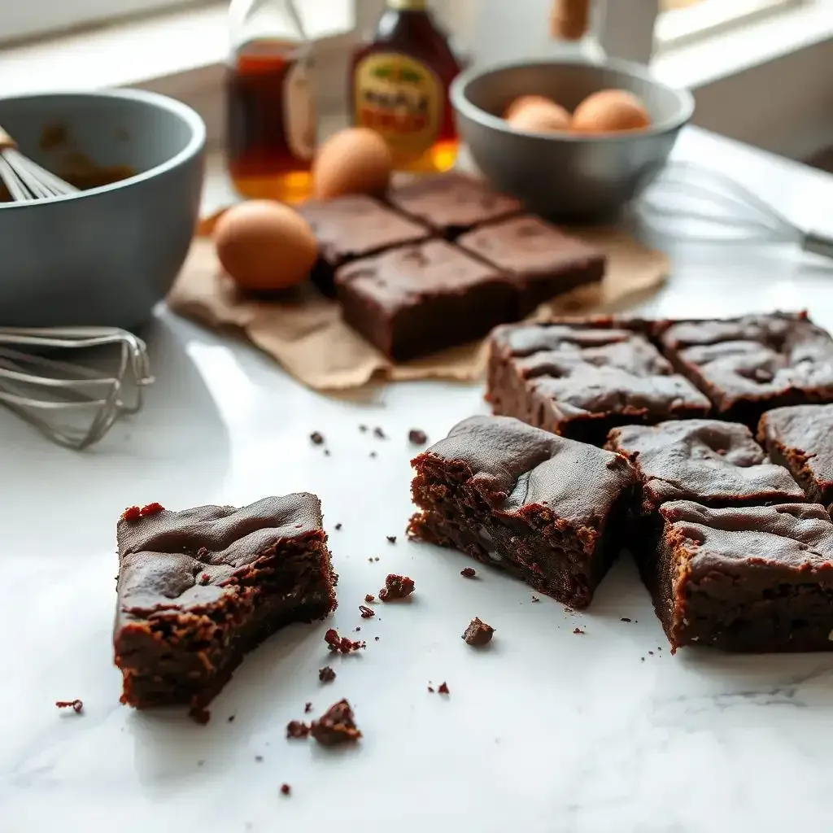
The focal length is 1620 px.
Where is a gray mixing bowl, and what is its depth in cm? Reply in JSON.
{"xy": [567, 154], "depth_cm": 82.5}
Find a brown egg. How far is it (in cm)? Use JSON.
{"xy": [265, 245], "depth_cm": 77.2}
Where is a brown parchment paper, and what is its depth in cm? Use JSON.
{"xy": [346, 351], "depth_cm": 76.4}
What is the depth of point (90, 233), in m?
0.691
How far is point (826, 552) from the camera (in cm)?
61.1
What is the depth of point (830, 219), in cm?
87.3
